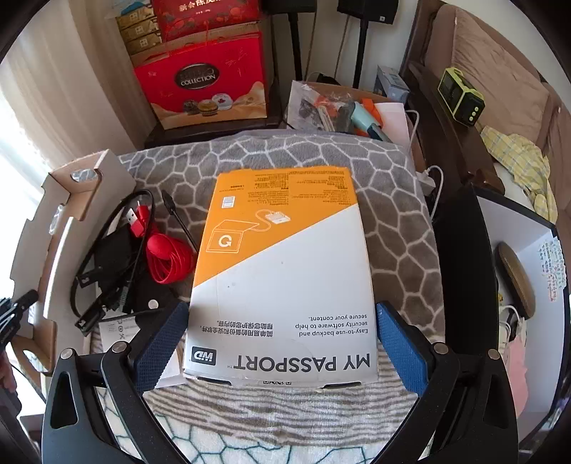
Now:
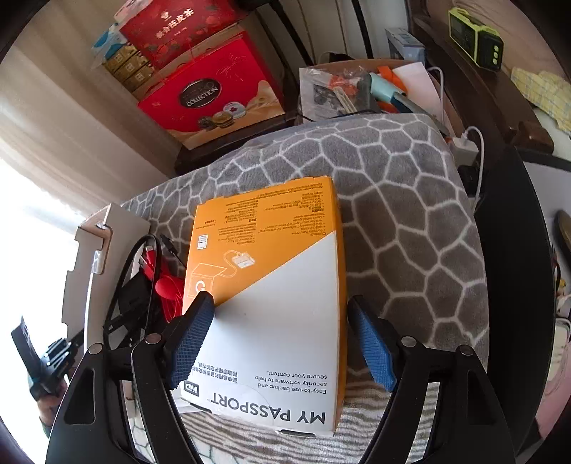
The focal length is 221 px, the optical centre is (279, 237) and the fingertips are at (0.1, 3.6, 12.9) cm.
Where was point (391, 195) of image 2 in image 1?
[373, 198]
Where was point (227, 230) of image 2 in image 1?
[258, 194]
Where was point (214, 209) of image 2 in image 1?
[242, 177]
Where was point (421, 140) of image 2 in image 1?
[399, 164]
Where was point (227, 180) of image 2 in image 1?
[230, 158]
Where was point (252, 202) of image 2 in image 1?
[283, 176]
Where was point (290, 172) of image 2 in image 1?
[293, 163]
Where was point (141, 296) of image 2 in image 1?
[123, 254]
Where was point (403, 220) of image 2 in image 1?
[381, 217]
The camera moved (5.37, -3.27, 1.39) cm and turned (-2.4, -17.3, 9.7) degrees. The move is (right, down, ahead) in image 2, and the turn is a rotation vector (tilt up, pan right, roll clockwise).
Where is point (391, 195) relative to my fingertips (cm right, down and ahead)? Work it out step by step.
In image 1: (373, 198)
Lens distortion: large, but it mostly cancels out here
Without the rotation = (373, 198) rotated by (2.4, 17.3, -9.7) degrees = (457, 154)
Parallax in x = 457 - 391 = 66 px
Pixels from centre = 457 - 279 = 178 px
Depth = (focal length * move right - pixels from centre * move ahead) / parallax = (221 * 5.37 - 178 * 1.39) / 66 = (1186.77 - 247.42) / 66 = 939.35 / 66 = 14.2 cm
Right of the camera ≈ 8.0 cm
Down from the camera ≈ -3.0 cm
Offset = (right, down, depth) - fingertips = (8.0, -3.0, 14.2) - (0.1, 3.6, 12.9) = (7.9, -6.6, 1.3) cm
Would the fingertips close on that exact spot? no
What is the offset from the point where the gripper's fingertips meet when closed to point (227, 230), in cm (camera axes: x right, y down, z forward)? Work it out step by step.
In image 1: (258, 194)
Lens distortion: small
Without the rotation = (258, 194) rotated by (2.4, 17.3, -9.7) degrees = (317, 182)
Parallax in x = 317 - 227 = 90 px
Pixels from centre = 317 - 279 = 38 px
Depth = (focal length * move right - pixels from centre * move ahead) / parallax = (221 * 5.37 - 38 * 1.39) / 90 = (1186.77 - 52.82) / 90 = 1133.95 / 90 = 12.6 cm
Right of the camera = (x - centre x) * depth / focal length = (227 - 279) * 12.6 / 221 = -3.0 cm
Down from the camera = (y - centre y) * depth / focal length = (230 - 237) * 12.6 / 221 = -0.4 cm
Offset = (right, down, depth) - fingertips = (-3.0, -0.4, 12.6) - (0.1, 3.6, 12.9) = (-3.1, -4.0, -0.3) cm
Would the fingertips close on that exact spot? no
